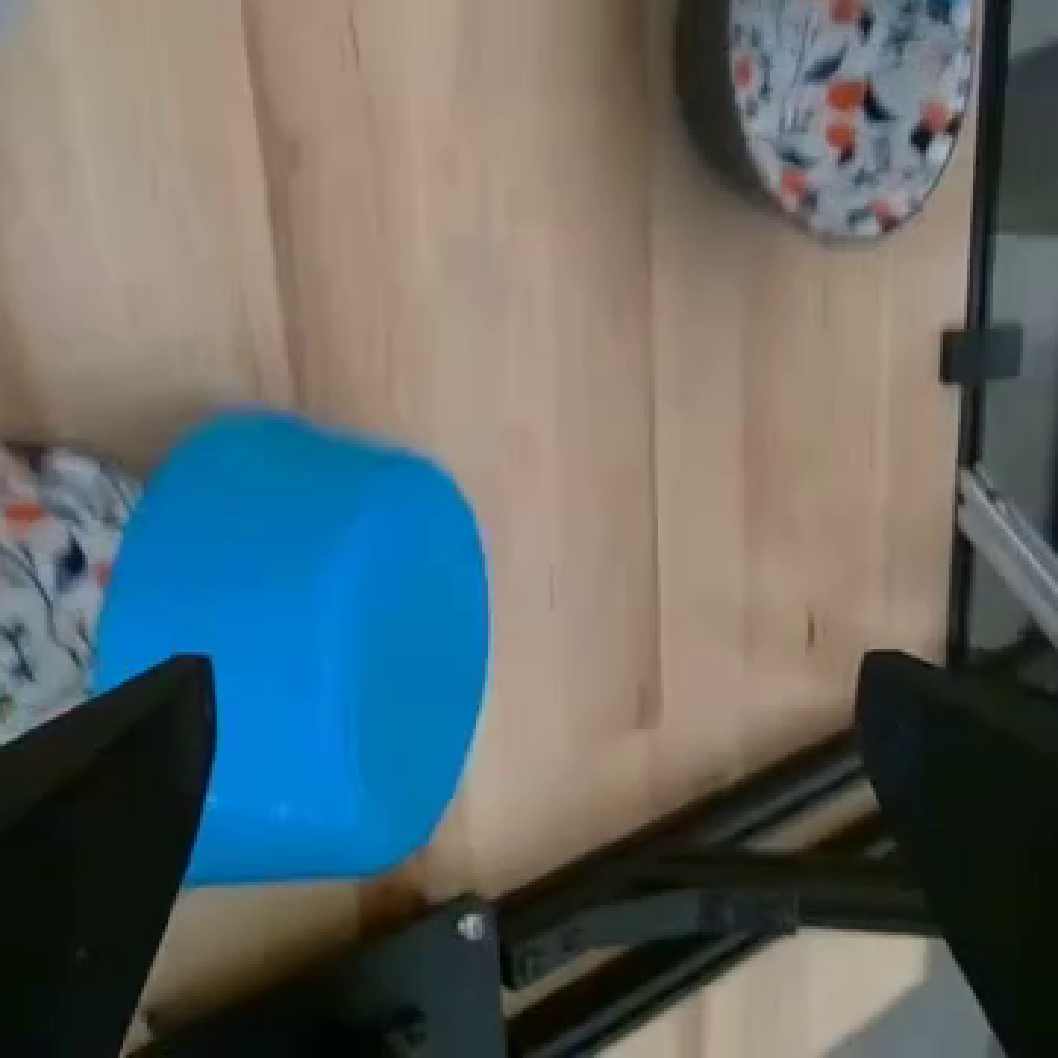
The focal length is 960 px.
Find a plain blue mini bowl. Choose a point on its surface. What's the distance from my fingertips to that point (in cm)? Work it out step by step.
Where the fingertips would meet: pixel (549, 705), depth ≈ 11.0 cm
Plain blue mini bowl: pixel (298, 568), depth ≈ 18.3 cm
Forward = object depth − fingertip depth = 18.3 − 11.0 = 7.3 cm
Right of the fingertips ≈ -4.1 cm
Down from the fingertips ≈ -1.3 cm
Total distance = √(forward² + right² + down²) = √(7.3² + (-4.1)² + (-1.3)²) = 8.5 cm
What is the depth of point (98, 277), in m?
0.236
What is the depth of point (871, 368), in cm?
40.9
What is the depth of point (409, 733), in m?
0.211
